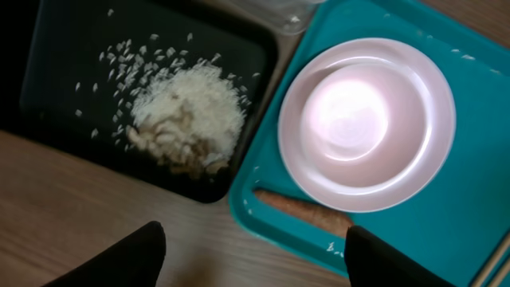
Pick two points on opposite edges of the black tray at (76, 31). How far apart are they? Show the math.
Real size ≈ 25.7 cm
Edge pixels: (32, 40), (253, 122)
Apparent size = √((253 - 32)² + (122 - 40)²) = 236 px
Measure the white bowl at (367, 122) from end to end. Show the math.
Real size ≈ 18.8 cm
Edge pixels: (279, 125), (454, 125)
Apparent size = 454 - 279 = 175 px
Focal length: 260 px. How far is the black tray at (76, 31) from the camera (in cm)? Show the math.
Distance = focal length · real size / apparent size = 260 · 25.7 / 236 = 28.3 cm
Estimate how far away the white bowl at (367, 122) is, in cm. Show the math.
Distance = focal length · real size / apparent size = 260 · 18.8 / 175 = 27.9 cm
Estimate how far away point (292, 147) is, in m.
0.285
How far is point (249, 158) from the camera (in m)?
0.292
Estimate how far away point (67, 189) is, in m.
0.312
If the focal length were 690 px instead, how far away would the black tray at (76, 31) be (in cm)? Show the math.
Distance = focal length · real size / apparent size = 690 · 25.7 / 236 = 75.1 cm
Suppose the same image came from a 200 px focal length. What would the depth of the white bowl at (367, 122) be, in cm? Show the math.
Distance = focal length · real size / apparent size = 200 · 18.8 / 175 = 21.5 cm
